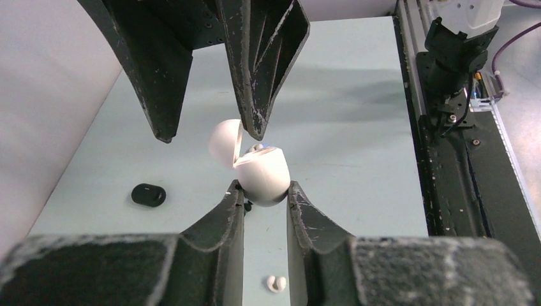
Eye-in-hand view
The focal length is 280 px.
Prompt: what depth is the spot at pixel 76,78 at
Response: Roughly 0.610 m from the viewpoint.

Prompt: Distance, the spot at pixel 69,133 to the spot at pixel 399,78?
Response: approx 0.721 m

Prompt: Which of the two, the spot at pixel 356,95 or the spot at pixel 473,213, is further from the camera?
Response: The spot at pixel 356,95, it's more distant.

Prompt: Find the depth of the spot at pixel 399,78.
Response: Roughly 0.573 m.

